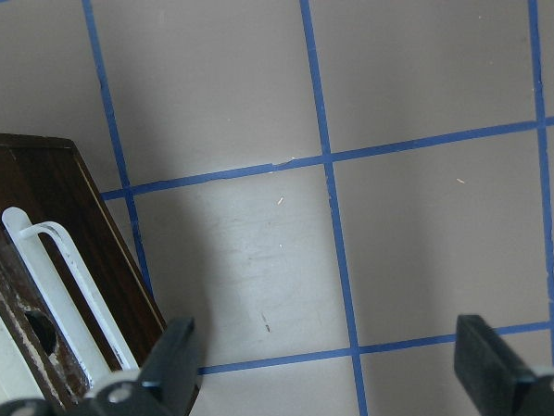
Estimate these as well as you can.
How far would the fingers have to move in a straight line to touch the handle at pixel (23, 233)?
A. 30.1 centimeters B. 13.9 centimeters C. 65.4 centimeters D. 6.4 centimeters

A.

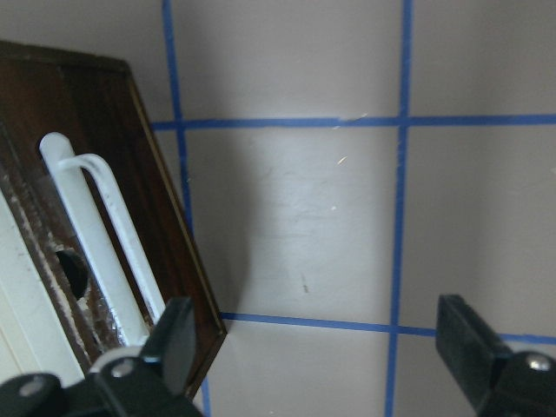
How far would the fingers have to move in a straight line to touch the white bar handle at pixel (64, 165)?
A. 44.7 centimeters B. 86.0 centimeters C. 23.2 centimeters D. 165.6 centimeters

C.

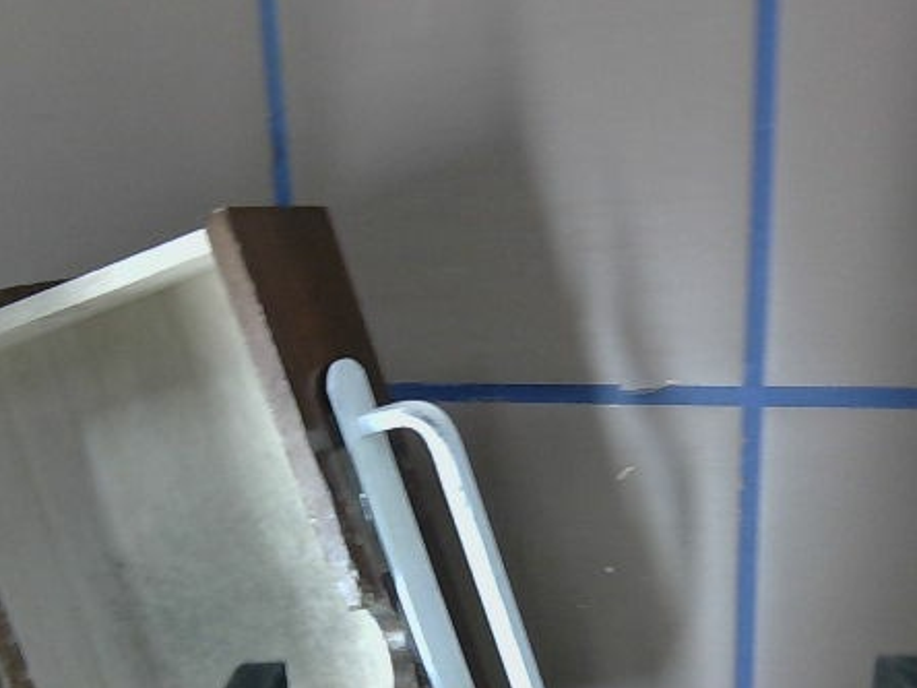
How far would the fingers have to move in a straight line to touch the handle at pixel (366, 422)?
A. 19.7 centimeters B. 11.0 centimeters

A.

